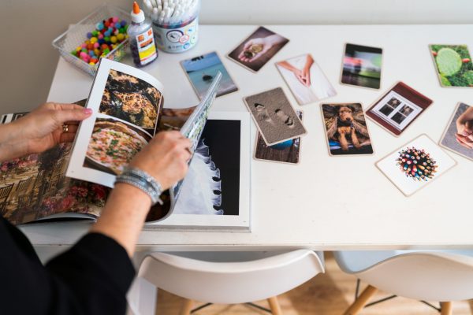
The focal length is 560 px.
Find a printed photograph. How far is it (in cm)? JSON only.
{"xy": [415, 164], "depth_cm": 101.6}
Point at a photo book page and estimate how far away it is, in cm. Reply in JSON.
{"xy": [116, 123], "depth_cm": 95.3}
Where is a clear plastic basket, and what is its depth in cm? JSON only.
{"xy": [81, 36], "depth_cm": 117.5}
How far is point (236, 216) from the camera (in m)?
0.940
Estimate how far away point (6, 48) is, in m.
1.304
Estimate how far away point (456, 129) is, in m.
1.058
